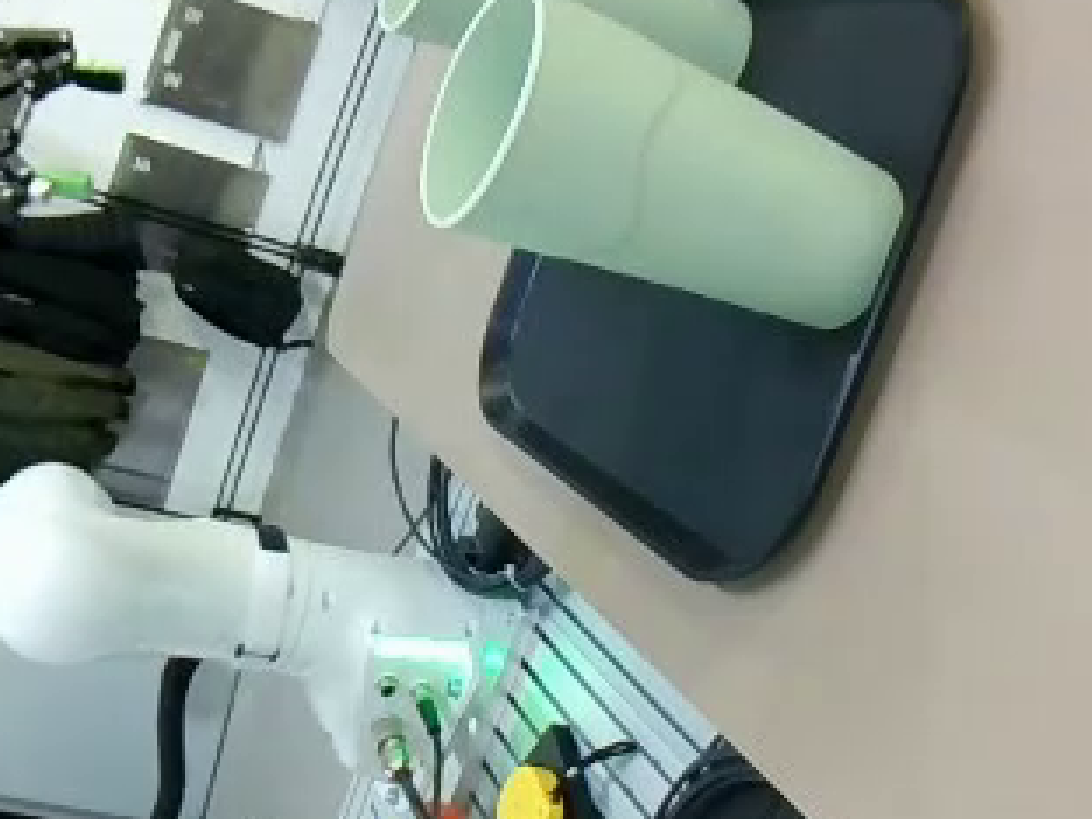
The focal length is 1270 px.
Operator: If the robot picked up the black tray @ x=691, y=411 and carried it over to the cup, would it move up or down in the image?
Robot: up
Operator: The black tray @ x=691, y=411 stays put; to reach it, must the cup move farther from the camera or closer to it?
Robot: farther
